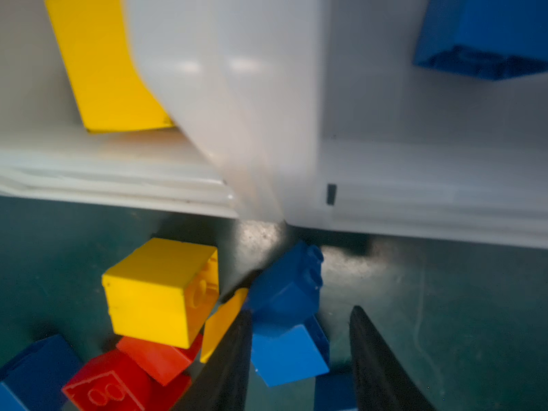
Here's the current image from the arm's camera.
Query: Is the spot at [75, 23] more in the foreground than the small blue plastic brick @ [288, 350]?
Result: Yes.
